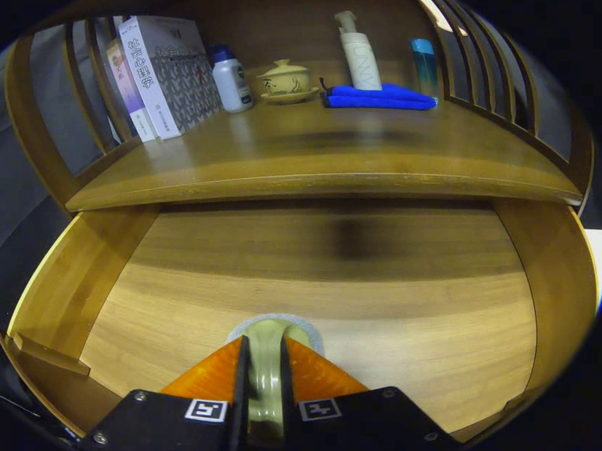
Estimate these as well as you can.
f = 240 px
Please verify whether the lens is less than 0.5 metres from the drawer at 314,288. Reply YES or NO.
YES.
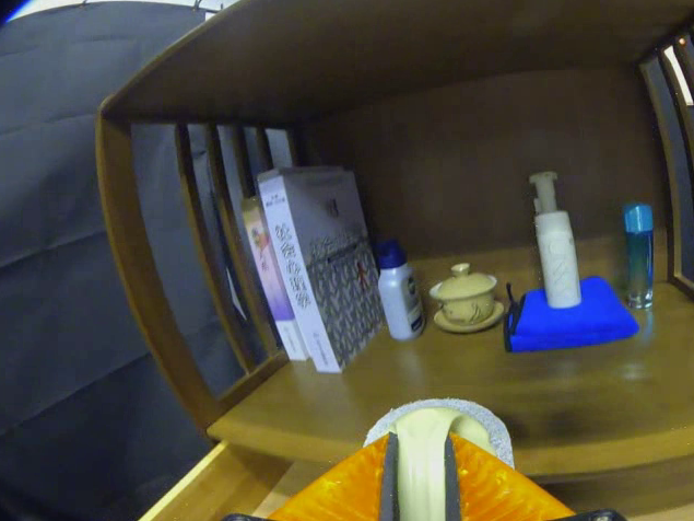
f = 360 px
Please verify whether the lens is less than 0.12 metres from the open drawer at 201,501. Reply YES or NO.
NO.
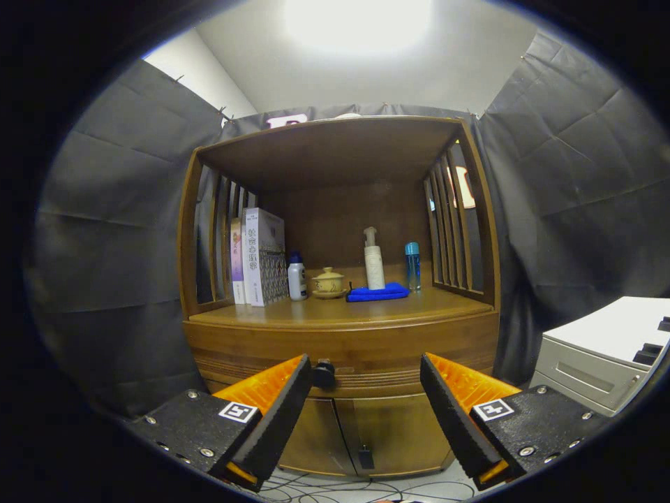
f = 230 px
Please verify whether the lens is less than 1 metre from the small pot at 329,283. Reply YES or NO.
YES.
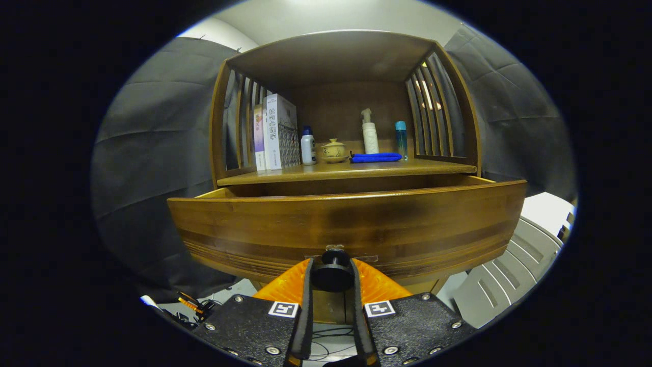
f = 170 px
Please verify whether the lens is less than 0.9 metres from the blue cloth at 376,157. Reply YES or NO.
YES.
